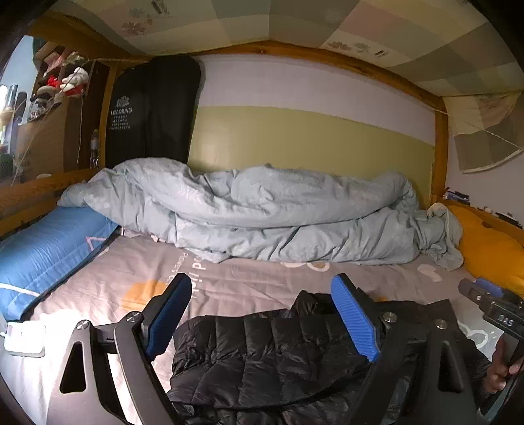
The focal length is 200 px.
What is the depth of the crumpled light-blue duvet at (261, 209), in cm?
64.4
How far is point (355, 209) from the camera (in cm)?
64.0
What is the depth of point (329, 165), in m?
0.943
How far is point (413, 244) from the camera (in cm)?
60.6
